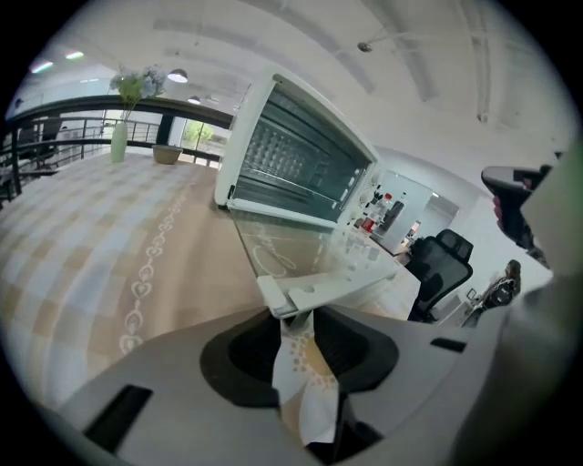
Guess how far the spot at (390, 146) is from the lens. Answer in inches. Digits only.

83.6

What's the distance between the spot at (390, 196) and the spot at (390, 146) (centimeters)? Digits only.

271.1

